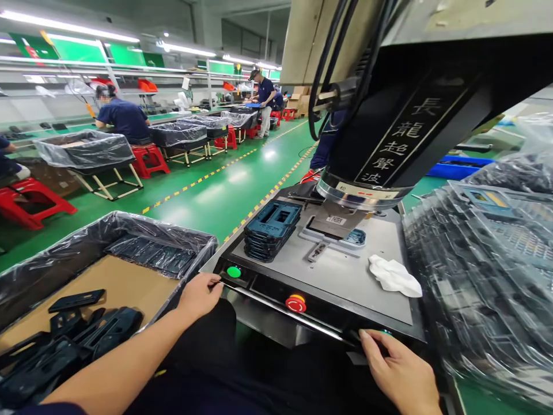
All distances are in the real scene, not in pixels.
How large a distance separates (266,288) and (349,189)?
1.085 feet

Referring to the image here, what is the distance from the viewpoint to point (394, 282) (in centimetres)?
44.1

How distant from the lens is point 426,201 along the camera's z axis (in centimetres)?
64.2

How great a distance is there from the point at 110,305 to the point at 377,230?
3.018 ft

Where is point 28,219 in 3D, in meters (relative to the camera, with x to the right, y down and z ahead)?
(-2.277, 0.147, 1.189)

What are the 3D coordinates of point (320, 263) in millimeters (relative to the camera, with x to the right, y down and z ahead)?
(98, 176, 468)

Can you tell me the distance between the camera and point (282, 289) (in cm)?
42.0

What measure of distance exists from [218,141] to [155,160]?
144.1 centimetres

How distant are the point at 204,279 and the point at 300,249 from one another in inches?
10.02

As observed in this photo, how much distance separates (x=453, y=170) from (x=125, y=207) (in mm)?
2458

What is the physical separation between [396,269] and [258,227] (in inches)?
13.91

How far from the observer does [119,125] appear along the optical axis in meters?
1.614

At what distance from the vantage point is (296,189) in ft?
2.540

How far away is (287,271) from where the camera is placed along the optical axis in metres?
0.430

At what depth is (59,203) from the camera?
1261 mm

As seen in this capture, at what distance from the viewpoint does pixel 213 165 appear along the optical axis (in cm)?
260.2

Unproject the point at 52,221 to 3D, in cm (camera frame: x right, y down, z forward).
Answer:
(-220.7, 18.9, 132.9)

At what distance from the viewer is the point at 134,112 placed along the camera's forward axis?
5.220 feet
